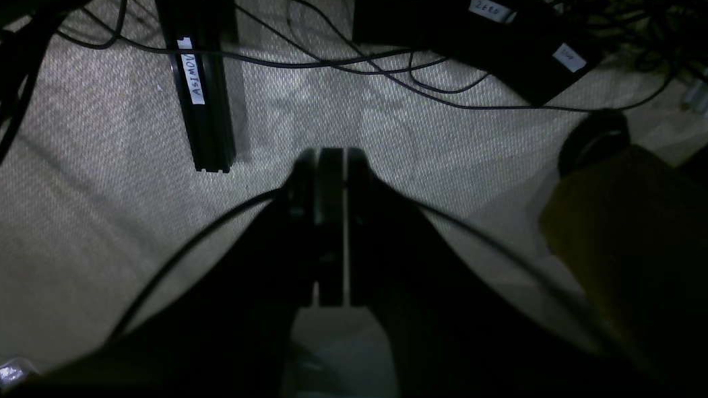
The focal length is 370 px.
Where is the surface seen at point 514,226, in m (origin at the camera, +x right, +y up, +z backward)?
(0.380, -0.065, -0.865)

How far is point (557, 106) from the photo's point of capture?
2.164 feet

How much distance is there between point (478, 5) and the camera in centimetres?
52.1

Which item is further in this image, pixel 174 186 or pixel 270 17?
pixel 174 186

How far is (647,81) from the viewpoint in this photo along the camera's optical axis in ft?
2.051

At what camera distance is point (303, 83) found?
0.629 metres

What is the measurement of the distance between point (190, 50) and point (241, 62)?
0.080 m

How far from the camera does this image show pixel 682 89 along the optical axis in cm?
63.8

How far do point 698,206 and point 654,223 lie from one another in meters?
0.061

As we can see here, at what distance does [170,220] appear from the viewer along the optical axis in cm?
84.6

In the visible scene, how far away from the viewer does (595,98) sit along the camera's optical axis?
0.647 m

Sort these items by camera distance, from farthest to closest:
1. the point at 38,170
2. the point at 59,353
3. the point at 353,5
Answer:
the point at 59,353 > the point at 38,170 > the point at 353,5

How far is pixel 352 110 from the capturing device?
66.3 centimetres

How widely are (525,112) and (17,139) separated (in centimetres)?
95.1

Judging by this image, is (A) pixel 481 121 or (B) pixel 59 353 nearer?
(A) pixel 481 121

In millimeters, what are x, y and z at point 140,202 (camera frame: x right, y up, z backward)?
(-461, -7, -809)

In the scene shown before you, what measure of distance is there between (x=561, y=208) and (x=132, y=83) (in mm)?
833

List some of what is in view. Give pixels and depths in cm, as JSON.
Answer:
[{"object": "labelled black post", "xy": [200, 89], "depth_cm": 58.4}]
